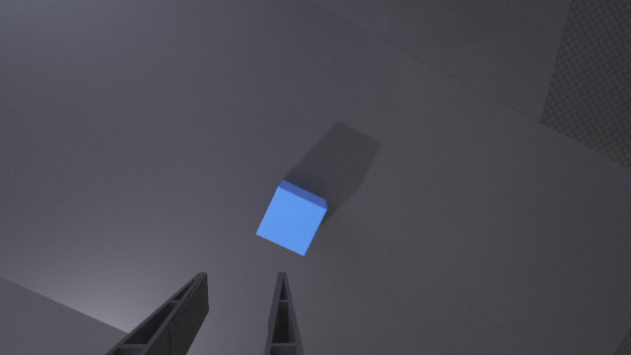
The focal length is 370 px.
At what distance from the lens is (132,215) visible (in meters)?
0.31

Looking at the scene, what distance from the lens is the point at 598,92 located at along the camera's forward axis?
4.019 ft

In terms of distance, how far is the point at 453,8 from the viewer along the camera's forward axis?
0.961 feet

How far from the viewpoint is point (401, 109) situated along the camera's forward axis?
11.88 inches

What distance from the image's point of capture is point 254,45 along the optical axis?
295 millimetres

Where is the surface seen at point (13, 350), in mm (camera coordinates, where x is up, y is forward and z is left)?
(-150, 324, 263)

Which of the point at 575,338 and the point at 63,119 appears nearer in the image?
the point at 63,119

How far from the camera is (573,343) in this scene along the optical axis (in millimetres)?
328

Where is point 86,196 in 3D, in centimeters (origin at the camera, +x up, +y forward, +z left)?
(-1.6, 30.8, 18.9)

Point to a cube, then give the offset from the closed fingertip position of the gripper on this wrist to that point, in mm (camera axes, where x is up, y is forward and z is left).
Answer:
(293, 218), offset (18, 115, -14)

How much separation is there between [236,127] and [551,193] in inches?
10.53

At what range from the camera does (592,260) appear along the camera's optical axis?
1.046 feet

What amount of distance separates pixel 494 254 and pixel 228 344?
0.24 meters

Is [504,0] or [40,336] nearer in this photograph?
[504,0]

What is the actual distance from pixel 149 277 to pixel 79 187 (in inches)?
3.69

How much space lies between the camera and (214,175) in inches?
12.08

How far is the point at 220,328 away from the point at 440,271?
196mm
